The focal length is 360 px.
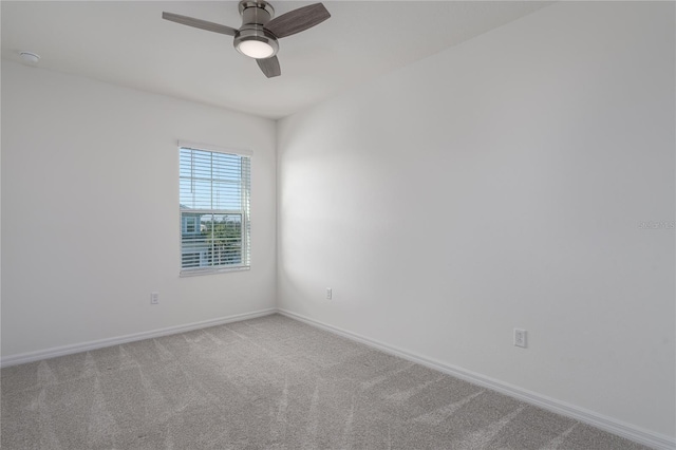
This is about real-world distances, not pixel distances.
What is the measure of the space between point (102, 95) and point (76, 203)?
1.05 meters

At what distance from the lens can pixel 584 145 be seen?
216 cm

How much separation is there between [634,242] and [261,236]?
3.72m

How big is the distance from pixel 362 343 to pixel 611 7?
3115 millimetres

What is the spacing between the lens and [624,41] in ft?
6.62

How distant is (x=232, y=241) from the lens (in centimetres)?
442

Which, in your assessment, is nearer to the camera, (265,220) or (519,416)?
(519,416)

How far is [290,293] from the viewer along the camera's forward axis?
4543mm

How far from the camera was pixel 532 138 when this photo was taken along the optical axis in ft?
7.79

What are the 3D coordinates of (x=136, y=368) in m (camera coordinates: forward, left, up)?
(2.96, 1.65, -1.17)

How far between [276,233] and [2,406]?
2.98 metres

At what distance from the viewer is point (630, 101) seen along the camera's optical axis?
2.00m

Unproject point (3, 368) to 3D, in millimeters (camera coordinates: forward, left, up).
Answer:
(2951, 2730, -1169)

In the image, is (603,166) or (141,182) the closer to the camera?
(603,166)

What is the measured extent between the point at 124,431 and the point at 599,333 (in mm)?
2806

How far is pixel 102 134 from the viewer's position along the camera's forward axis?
11.3 ft

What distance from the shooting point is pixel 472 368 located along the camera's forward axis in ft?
8.87

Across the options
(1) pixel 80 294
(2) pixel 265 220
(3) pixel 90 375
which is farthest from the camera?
(2) pixel 265 220

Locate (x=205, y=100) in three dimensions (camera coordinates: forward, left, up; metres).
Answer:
(3.97, 1.46, 1.36)

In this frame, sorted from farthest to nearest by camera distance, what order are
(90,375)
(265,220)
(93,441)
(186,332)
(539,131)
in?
(265,220)
(186,332)
(90,375)
(539,131)
(93,441)

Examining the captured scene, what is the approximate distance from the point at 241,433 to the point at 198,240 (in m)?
2.54

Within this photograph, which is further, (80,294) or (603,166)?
(80,294)

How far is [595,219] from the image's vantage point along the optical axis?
2125 millimetres
